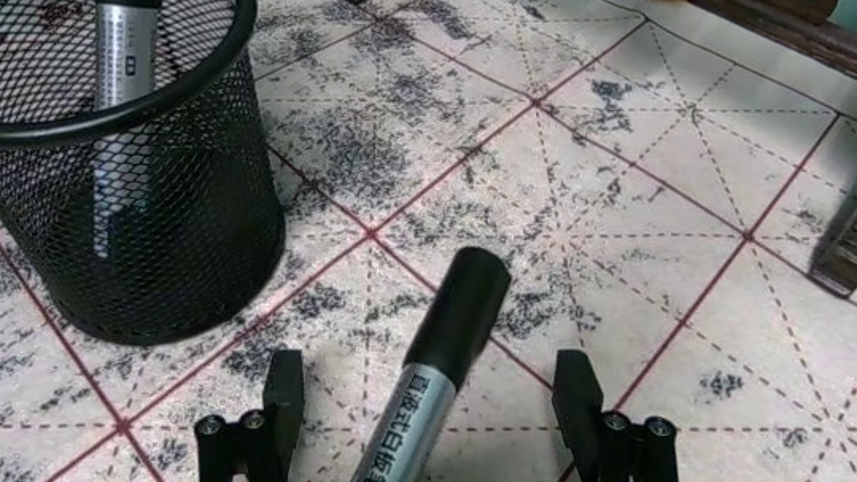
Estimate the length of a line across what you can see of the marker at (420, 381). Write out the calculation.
True span ≈ 1.7 cm
Edges: (400, 371), (453, 398)
Span in pixels = √((453 - 400)² + (398 - 371)²) = 59 px
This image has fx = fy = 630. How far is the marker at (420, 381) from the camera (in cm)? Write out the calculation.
Depth = focal length × true span / span in pixels = 630 × 1.7 / 59 = 18.2 cm
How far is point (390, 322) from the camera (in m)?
0.206
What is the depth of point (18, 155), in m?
0.138
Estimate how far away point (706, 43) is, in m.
0.312
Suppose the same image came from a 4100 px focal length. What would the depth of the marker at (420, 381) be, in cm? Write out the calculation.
Depth = focal length × true span / span in pixels = 4100 × 1.7 / 59 = 118.1 cm
